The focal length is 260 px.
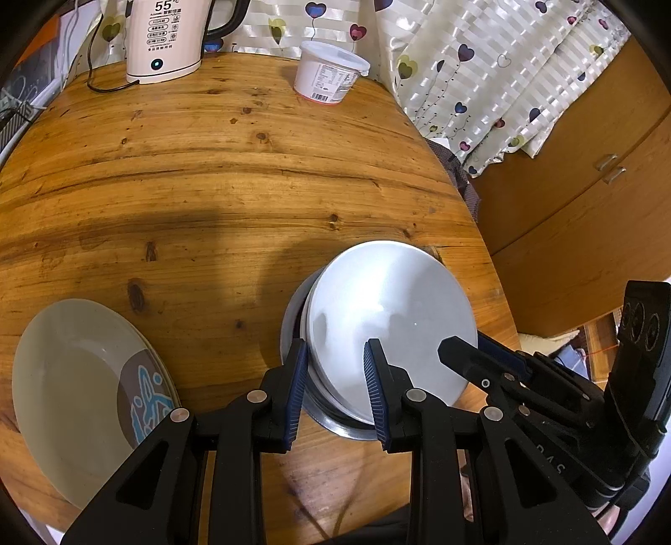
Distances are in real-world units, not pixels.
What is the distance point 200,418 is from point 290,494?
13.2 centimetres

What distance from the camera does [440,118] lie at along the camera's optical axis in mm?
727

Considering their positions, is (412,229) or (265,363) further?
(412,229)

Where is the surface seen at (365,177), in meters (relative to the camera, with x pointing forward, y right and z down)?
(0.302, 0.040, -0.130)

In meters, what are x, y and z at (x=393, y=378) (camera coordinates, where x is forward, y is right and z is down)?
(0.091, 0.022, 0.037)

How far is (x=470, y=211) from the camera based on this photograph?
0.706 meters

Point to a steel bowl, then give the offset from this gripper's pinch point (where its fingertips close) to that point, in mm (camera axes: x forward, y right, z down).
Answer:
[340, 424], offset (5, 4, 49)

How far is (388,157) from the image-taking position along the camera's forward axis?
344 mm

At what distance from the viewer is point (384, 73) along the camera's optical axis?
463mm

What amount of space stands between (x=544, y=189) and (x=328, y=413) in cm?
101.2

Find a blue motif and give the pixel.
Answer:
[144, 404]

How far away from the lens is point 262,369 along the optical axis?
0.173 metres

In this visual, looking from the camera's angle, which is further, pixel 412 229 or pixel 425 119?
pixel 425 119

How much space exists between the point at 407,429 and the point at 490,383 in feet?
0.259

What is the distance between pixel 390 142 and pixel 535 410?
0.406 m

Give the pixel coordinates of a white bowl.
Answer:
(390, 323)

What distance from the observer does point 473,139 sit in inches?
29.30

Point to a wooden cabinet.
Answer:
[587,201]

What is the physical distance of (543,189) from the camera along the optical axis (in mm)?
659

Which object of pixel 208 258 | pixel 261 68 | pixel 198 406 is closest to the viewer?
pixel 198 406

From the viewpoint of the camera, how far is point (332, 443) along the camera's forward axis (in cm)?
16.7
